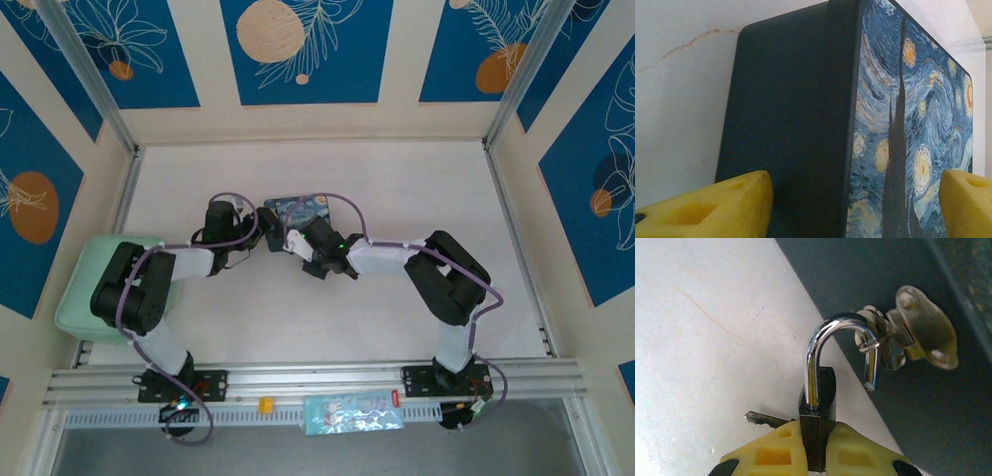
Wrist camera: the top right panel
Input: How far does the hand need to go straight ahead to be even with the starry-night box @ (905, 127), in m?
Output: 0.027
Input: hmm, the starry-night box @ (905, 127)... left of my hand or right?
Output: right
